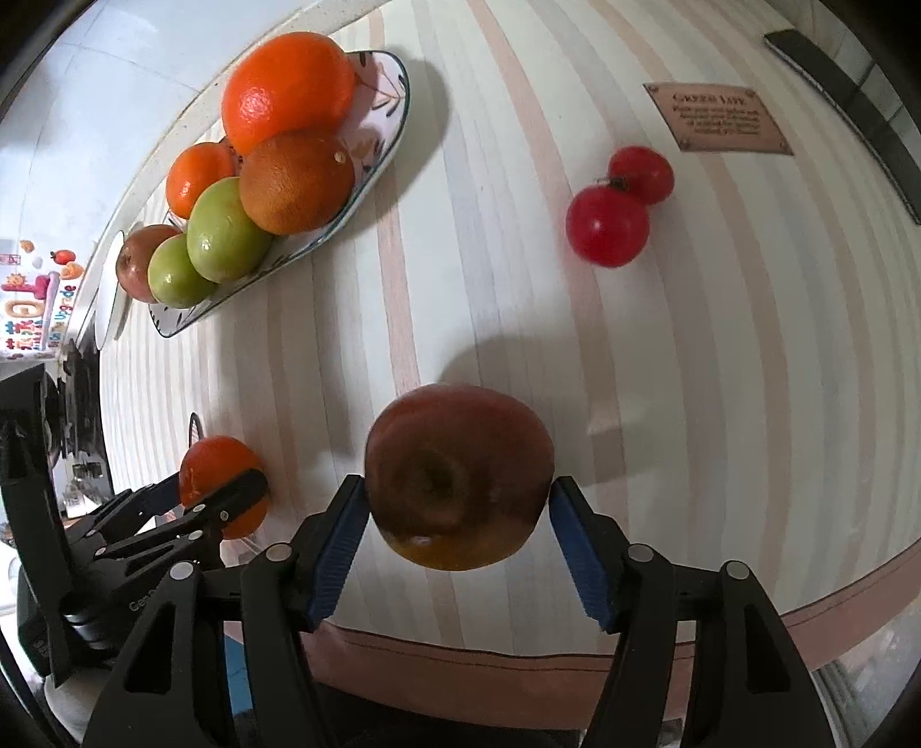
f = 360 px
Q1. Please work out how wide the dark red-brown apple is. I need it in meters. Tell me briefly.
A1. The width of the dark red-brown apple is 0.057 metres.

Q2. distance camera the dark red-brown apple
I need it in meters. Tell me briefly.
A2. In camera coordinates, the dark red-brown apple has a depth of 0.092 metres.

